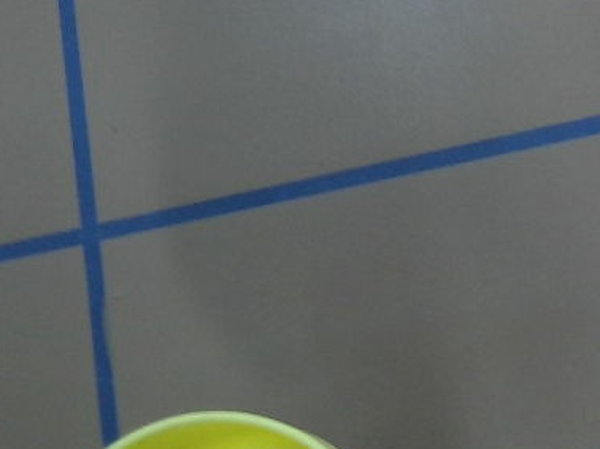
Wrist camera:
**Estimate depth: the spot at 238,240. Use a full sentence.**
The distance from the camera to the spot at 238,240 is 39.7 centimeters.

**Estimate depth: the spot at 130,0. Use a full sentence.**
The distance from the camera to the spot at 130,0 is 42.5 centimeters.

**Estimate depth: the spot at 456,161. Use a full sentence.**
The distance from the camera to the spot at 456,161 is 38.3 centimeters.

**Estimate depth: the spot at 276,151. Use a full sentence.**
The distance from the camera to the spot at 276,151 is 40.0 centimeters.

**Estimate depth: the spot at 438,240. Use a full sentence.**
The distance from the camera to the spot at 438,240 is 38.1 centimeters.

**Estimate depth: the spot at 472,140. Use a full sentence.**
The distance from the camera to the spot at 472,140 is 38.4 centimeters.

